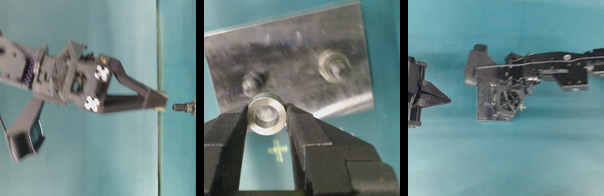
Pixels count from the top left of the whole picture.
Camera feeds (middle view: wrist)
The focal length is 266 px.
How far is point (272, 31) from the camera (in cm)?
24.0
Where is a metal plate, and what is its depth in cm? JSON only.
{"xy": [296, 44], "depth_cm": 24.2}
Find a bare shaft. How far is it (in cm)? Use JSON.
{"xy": [253, 83], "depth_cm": 20.6}
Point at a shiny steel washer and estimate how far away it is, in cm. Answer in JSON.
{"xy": [267, 114], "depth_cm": 25.8}
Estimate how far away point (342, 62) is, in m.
0.206
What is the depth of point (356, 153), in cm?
8.4
